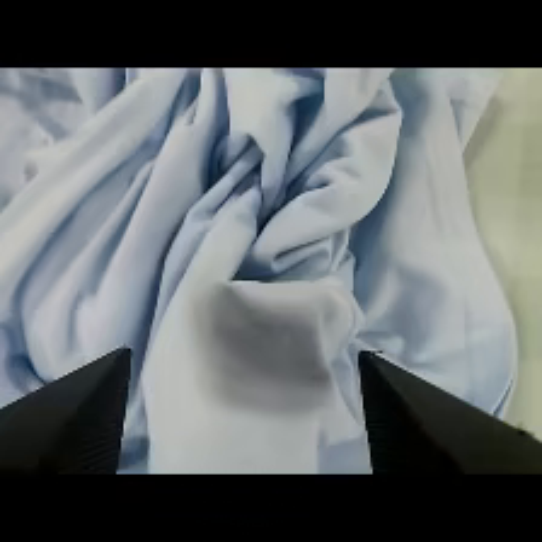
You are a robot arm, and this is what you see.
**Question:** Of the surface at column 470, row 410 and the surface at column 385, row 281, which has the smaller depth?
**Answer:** the surface at column 470, row 410

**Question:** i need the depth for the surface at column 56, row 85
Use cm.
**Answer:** ~30.8 cm

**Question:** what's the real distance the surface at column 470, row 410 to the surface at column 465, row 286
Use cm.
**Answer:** ~18.7 cm

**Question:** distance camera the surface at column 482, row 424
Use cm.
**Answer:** ~8.7 cm

